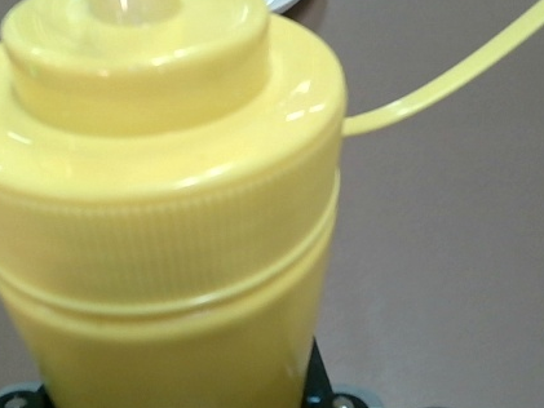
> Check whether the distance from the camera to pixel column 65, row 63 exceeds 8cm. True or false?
false
